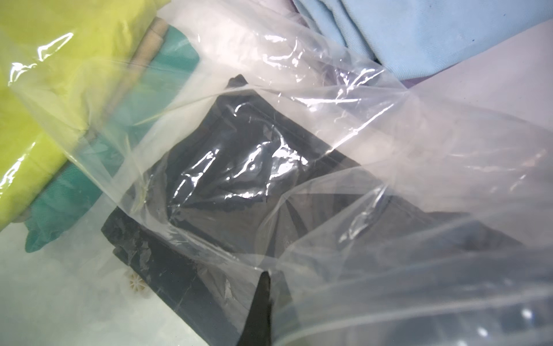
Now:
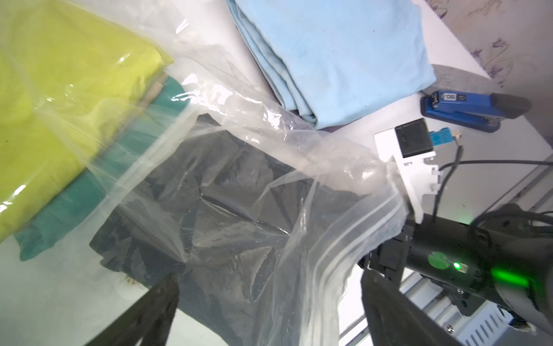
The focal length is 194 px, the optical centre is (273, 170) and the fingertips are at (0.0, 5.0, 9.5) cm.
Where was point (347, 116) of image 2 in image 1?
[436, 61]
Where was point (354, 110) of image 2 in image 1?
[450, 49]
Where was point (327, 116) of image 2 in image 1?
[400, 63]
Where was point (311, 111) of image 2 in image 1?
[374, 54]
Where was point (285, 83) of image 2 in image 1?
[330, 13]
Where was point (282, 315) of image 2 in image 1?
out of view
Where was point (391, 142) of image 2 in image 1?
out of view
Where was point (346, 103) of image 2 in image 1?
[437, 36]
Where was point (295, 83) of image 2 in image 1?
[347, 8]
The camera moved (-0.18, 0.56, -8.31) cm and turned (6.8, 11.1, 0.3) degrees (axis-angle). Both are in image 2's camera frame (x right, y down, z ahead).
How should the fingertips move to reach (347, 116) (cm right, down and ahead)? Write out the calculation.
Match in image 1: (436, 61)
Lens distortion: small
Without the rotation = (436, 61) rotated by (-6.8, -11.1, -0.3) degrees = (374, 100)
Disparity in x = 374 − 347 = 27 px
Pixels from centre = 374 − 273 = 101 px
Depth = (focal length × move right − pixels from centre × move ahead) / disparity = (194 × (-0.18) − 101 × (-8.31)) / 27 = (-34.92 − (-839.31)) / 27 = 804.39 / 27 = 29.8 cm
Right of the camera ≈ 11.3 cm
Down from the camera ≈ -7.8 cm
Offset = (right, down, depth) − fingertips = (11.3, -7.8, 29.8) − (0.0, 5.0, 9.5) = (11.3, -12.8, 20.3) cm
If I closed now, would that point be between the fingertips? no
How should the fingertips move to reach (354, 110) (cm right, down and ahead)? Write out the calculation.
Match in image 1: (450, 49)
Lens distortion: small
Without the rotation = (450, 49) rotated by (-6.8, -11.1, -0.3) degrees = (383, 91)
Disparity in x = 383 − 354 = 29 px
Pixels from centre = 383 − 273 = 110 px
Depth = (focal length × move right − pixels from centre × move ahead) / disparity = (194 × (-0.18) − 110 × (-8.31)) / 29 = (-34.92 − (-914.1)) / 29 = 879.18 / 29 = 30.3 cm
Right of the camera ≈ 12.6 cm
Down from the camera ≈ -8.8 cm
Offset = (right, down, depth) − fingertips = (12.6, -8.8, 30.3) − (0.0, 5.0, 9.5) = (12.6, -13.8, 20.8) cm
If I closed now, would that point be between the fingertips? no
